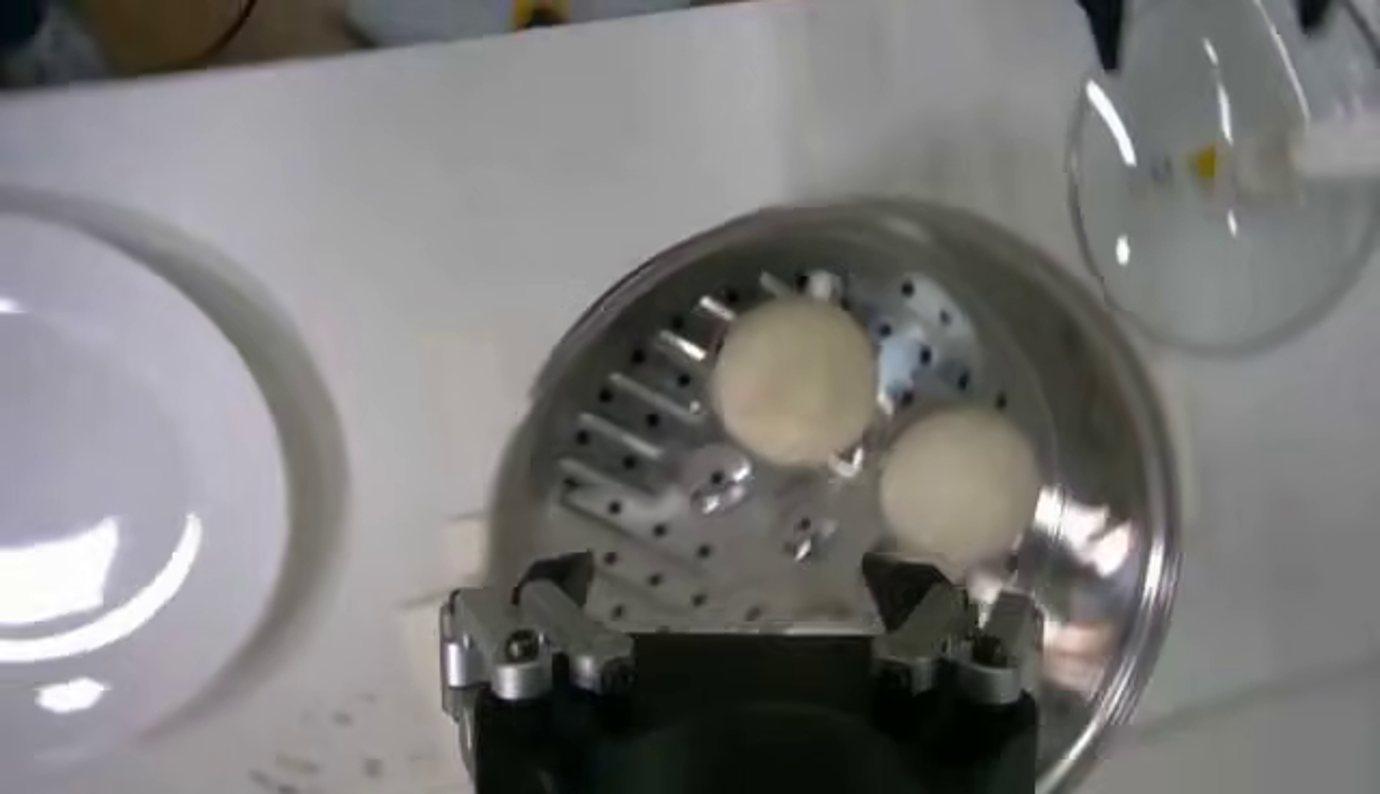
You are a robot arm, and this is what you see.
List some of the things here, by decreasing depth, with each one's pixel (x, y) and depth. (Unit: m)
clear glass lid: [1184, 216], 0.543 m
white plate: [145, 501], 0.431 m
white round bun: [958, 486], 0.322 m
white round bun: [794, 380], 0.301 m

